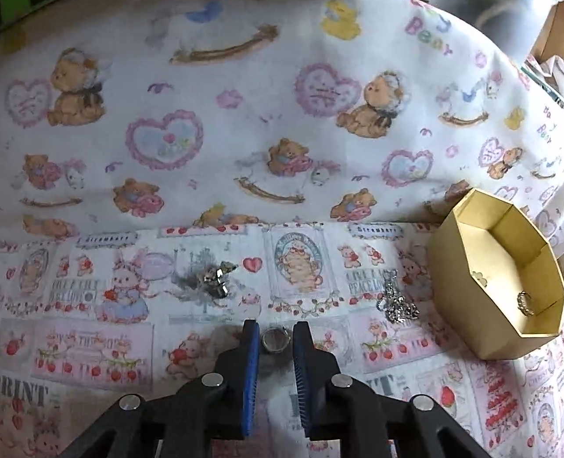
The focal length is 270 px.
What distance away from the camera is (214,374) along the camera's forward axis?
0.075m

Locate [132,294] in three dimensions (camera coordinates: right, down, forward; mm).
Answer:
(-77, 32, 120)

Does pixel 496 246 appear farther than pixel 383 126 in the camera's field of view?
Yes

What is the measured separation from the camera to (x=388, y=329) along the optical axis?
0.130 m

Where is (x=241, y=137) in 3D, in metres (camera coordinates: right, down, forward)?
(-0.018, -0.042, 0.116)

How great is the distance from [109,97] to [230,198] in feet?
0.273

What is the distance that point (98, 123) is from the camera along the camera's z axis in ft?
0.295

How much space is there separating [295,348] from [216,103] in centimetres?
10.5

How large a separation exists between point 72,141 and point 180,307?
97 mm

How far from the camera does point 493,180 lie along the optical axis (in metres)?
0.161

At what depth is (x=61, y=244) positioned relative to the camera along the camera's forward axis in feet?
0.423

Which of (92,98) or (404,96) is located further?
(404,96)

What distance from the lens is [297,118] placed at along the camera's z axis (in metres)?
0.112

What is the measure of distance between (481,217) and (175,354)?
24.2 centimetres

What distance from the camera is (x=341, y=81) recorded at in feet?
0.324

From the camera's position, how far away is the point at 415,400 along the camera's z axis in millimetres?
58

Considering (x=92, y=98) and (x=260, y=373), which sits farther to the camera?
(x=260, y=373)

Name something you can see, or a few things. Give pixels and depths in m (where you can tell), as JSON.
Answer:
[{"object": "silver ring", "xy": [274, 341]}, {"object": "yellow octagonal box", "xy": [493, 269], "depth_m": 0.165}, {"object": "rhinestone chain", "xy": [396, 304]}, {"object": "silver charm", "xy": [217, 277], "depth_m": 0.134}]
